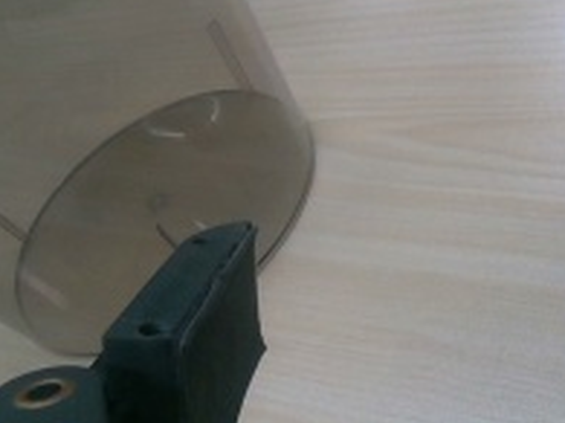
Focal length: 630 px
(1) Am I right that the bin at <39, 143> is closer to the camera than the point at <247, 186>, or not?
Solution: yes
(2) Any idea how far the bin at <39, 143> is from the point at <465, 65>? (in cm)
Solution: about 16 cm
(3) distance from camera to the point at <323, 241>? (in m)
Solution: about 0.23 m
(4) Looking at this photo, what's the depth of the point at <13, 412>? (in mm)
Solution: about 67 mm
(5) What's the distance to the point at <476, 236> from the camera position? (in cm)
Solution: about 20 cm
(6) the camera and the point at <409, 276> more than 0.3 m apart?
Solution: no
